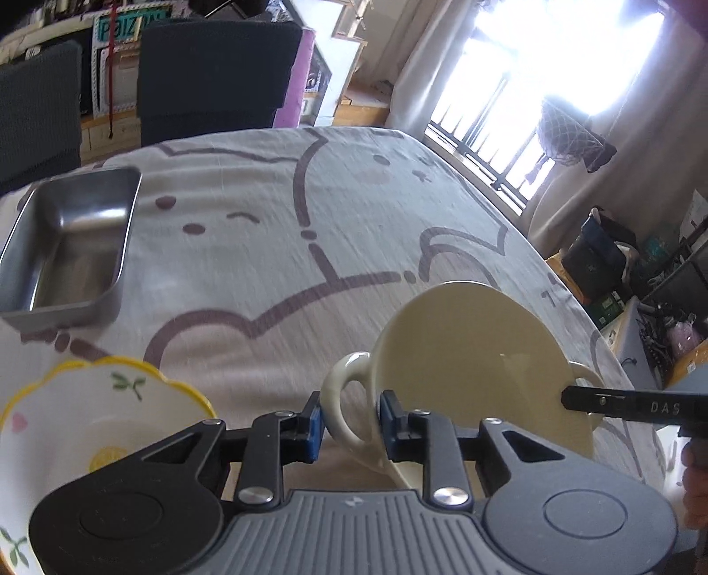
Relative to the camera, the spot at pixel (612, 176) sits at a depth of 1.31 meters.
The spot at pixel (245, 392) has a depth from the camera of 0.19 meters.
As the crow flies, the spot at pixel (320, 86) to the spot at pixel (612, 176) is 1.89 meters.
Looking at the spot at pixel (242, 355) and the spot at pixel (482, 139), the one further back is the spot at pixel (482, 139).
